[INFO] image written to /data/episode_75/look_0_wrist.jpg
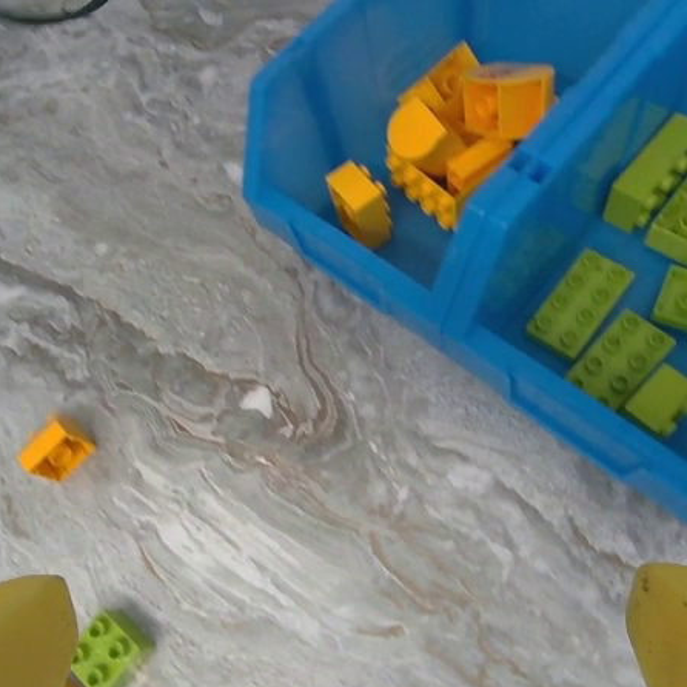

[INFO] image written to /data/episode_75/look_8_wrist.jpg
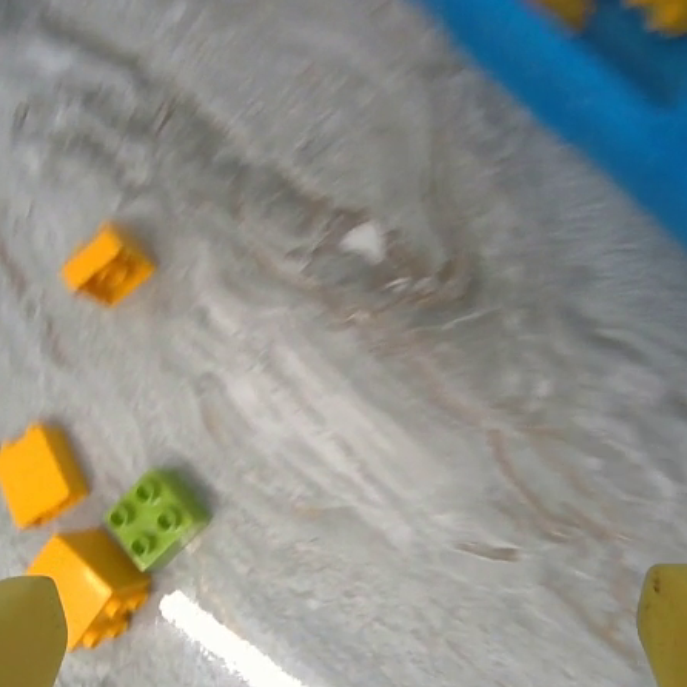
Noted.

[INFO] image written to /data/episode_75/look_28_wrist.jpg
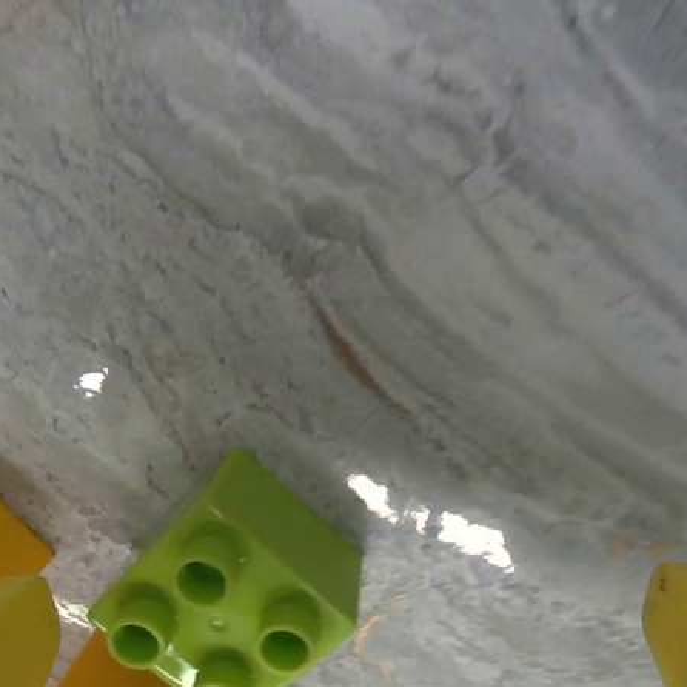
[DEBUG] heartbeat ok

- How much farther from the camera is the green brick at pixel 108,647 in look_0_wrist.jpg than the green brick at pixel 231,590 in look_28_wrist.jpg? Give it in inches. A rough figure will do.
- 9 inches
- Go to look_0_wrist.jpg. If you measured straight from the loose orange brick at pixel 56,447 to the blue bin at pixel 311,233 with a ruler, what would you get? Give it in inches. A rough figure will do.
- roughly 8 inches
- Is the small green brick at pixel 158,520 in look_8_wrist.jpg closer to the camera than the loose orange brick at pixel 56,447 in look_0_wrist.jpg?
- yes
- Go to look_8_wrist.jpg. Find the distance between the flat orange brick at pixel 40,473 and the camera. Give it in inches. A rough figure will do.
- roughly 11 inches
